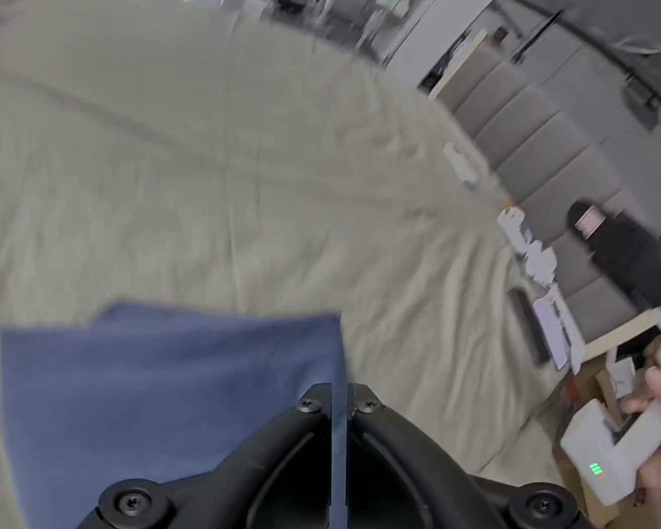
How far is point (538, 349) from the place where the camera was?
1.458ft

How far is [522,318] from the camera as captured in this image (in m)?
0.462

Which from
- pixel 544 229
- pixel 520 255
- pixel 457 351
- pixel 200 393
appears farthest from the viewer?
pixel 544 229

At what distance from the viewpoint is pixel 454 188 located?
596 millimetres

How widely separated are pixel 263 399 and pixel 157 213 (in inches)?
6.81

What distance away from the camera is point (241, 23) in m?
0.558

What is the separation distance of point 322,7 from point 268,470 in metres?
4.899

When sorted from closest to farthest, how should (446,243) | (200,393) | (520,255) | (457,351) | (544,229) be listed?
1. (200,393)
2. (457,351)
3. (446,243)
4. (520,255)
5. (544,229)

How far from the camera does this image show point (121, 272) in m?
0.177

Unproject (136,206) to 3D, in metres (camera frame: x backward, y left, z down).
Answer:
(-0.207, 0.166, -0.049)

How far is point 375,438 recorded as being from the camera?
74 mm

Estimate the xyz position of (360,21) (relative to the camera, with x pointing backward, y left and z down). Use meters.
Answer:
(-3.892, -0.488, -4.294)

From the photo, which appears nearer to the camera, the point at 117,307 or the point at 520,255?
the point at 117,307

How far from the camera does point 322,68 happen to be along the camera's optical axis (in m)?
0.607

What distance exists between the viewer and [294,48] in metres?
0.603

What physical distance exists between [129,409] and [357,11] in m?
5.794

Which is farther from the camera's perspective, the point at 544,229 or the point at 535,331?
the point at 544,229

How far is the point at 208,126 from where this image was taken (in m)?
0.300

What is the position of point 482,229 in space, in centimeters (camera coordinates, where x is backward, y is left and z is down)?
(-56.1, -32.6, -7.4)

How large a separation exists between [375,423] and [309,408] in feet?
0.078

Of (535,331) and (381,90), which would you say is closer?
(535,331)

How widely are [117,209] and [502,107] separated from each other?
1.100 meters

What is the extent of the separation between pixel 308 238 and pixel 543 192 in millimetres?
799
